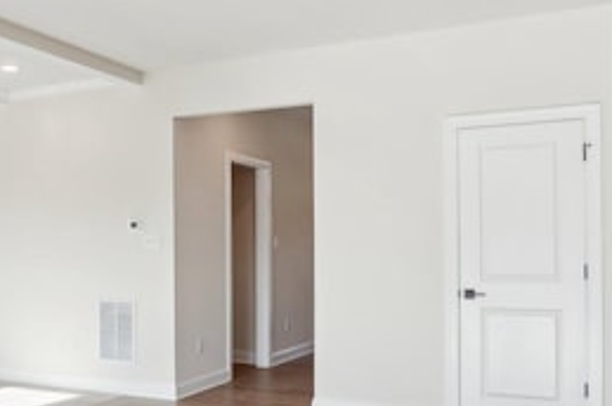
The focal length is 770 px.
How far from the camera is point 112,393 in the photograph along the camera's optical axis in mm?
6008

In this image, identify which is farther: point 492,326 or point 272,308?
point 272,308

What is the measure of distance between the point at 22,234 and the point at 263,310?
2523 mm

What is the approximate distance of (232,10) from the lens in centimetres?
469

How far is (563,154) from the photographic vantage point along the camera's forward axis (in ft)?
16.6

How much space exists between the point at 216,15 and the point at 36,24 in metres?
1.14

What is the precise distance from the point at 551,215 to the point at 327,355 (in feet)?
5.52

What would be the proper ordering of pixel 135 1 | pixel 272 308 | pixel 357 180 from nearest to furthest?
pixel 135 1 → pixel 357 180 → pixel 272 308

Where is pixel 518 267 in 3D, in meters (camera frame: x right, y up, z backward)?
(1.28, -0.42, -5.10)

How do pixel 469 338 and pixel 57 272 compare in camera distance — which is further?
pixel 57 272

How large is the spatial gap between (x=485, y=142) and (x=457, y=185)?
12.1 inches

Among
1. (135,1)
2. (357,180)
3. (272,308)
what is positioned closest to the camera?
(135,1)

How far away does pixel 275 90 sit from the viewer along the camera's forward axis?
569 cm

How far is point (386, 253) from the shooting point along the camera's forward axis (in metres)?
5.36

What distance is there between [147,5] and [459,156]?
2.18 m

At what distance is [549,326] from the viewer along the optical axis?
5036mm

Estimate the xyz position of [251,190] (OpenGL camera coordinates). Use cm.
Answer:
(-57, 12, -787)

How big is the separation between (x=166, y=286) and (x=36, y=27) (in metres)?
2.21

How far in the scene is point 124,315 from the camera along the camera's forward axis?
240 inches

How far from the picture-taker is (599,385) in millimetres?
4911

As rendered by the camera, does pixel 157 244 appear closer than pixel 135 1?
No

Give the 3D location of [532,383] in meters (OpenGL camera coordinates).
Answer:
(1.37, -1.13, -5.05)

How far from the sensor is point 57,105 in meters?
6.45
